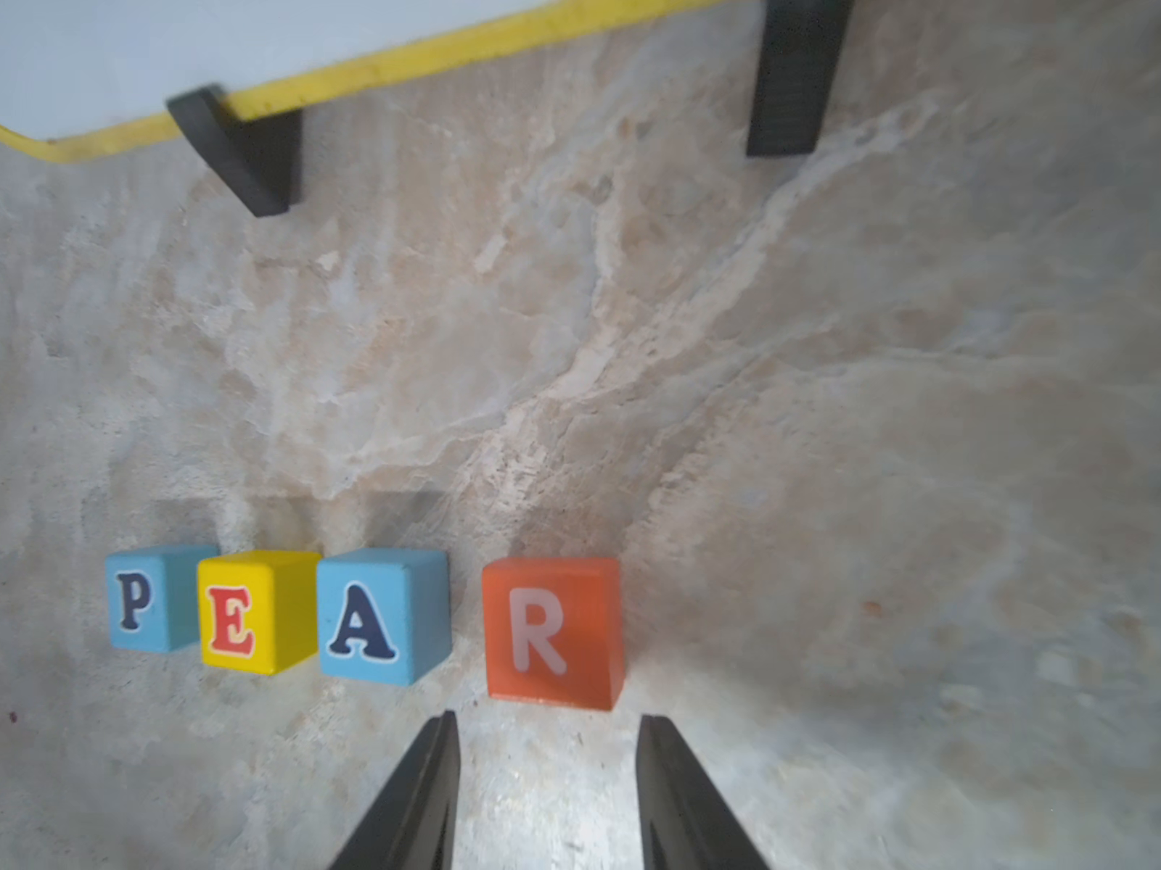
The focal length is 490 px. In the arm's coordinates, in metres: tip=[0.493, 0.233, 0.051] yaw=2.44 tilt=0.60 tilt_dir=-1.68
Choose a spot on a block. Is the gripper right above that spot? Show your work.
Block: pixel (373, 617)
Spot straight below the gripper: (574, 704)
Gap right in the picture ≈ -0.053 m
Gap up in the picture ≈ 0.013 m
Picture right, in the arm's axes = (cos(yaw), sin(yaw)) = (cos(2.44), sin(2.44)) = (-0.764, 0.645)
Picture up, in the arm's axes = (-sin(yaw), cos(yaw)) = (-0.645, -0.764)
Move = gap right · picture right + gap up · picture up = -0.053 · (-0.764, 0.645) + 0.013 · (-0.645, -0.764) = (0.032, -0.044) m
Target = tip + move = (0.493, 0.233) + (0.032, -0.044) = (0.525, 0.189) m
Length of the move = √(0.032² + (-0.044)²) = 0.054 m
Lined up (within 0.02 m)? 0.054 ≥ 0.02, so no
